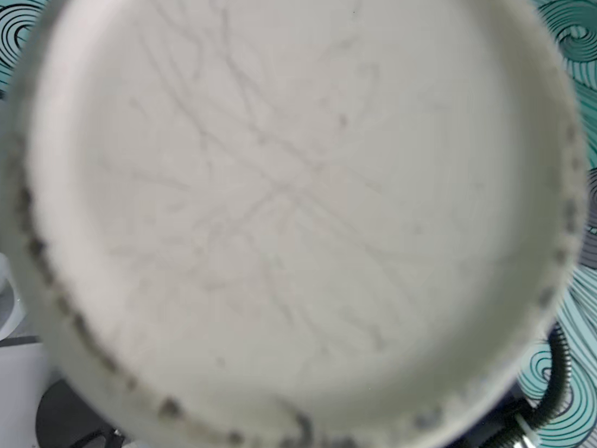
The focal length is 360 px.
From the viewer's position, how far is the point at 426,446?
0.210 feet

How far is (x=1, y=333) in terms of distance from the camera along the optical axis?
28.9 cm

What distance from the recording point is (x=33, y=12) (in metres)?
0.422

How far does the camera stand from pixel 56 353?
56mm

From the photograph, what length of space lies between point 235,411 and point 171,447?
0.011m

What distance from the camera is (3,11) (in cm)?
40.2

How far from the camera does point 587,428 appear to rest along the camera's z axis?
2.178ft

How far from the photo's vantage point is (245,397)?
6.1cm

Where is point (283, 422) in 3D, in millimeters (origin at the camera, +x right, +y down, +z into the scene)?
(-3, 30, 61)

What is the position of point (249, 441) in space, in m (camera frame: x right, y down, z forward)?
(-0.008, 0.031, 0.058)

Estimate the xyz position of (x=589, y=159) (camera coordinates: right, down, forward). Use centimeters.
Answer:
(51.0, -11.0, 71.7)

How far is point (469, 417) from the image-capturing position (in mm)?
66

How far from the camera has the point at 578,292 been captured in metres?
0.691
